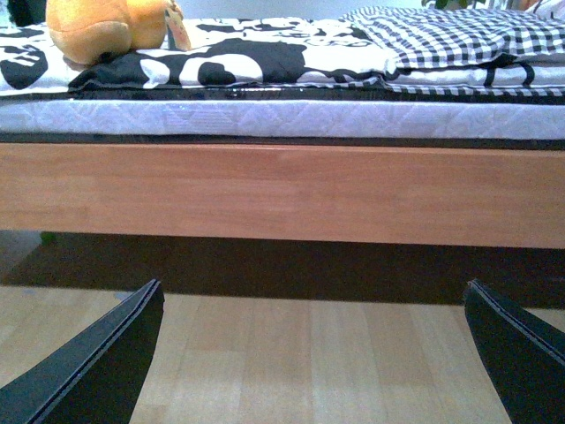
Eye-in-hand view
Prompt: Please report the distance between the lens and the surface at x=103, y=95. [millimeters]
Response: 543 millimeters

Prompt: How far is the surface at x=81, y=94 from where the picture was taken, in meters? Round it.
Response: 0.54 meters

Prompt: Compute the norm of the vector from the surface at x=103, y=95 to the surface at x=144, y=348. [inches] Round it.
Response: 22 inches

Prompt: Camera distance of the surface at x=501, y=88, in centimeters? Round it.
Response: 53 centimeters

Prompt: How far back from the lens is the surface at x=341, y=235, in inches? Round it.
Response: 24 inches

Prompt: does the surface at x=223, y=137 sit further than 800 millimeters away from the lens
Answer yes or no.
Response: No

